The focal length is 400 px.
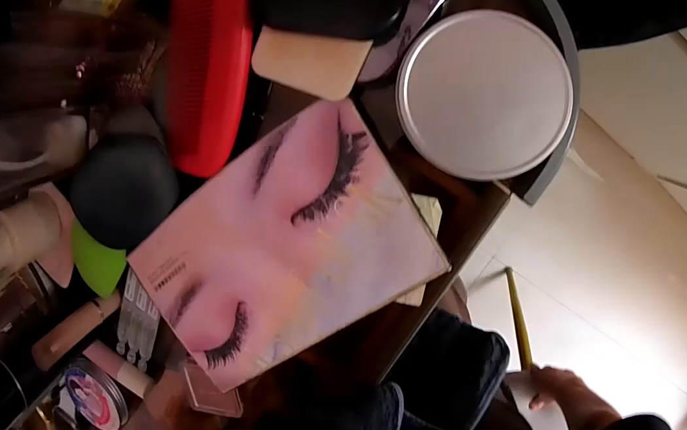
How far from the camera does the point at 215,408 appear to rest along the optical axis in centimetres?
27.2

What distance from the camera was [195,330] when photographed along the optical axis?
0.239 metres

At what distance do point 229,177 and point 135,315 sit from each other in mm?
140

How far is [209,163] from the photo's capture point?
0.213 m

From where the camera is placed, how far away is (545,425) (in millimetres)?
613

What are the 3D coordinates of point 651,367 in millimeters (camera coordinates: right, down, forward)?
(1058, 520, 1027)

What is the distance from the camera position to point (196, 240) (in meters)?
0.226

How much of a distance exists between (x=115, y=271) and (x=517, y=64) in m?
0.259

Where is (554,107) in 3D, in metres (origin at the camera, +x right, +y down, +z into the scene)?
(0.095, -0.053, 0.165)

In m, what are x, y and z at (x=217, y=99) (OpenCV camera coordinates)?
(-0.069, -0.061, 0.201)

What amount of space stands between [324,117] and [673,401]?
164.9cm

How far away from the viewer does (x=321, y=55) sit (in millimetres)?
185

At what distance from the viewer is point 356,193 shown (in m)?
0.205

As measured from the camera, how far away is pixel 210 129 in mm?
206

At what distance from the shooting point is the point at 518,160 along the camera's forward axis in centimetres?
17.7
